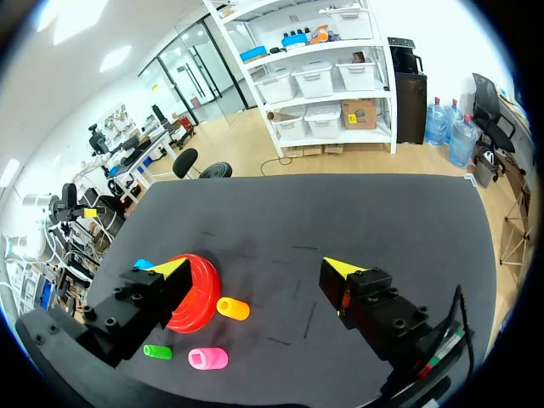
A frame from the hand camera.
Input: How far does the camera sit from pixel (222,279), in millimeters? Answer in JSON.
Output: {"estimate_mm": 305}
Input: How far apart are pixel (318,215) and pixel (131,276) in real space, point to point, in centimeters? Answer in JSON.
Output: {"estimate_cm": 30.4}
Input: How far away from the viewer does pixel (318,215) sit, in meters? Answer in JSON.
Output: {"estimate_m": 0.318}
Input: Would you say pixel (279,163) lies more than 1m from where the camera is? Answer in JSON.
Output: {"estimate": true}
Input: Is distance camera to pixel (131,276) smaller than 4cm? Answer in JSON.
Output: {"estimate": false}
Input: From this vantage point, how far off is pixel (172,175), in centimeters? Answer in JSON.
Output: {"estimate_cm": 269.4}
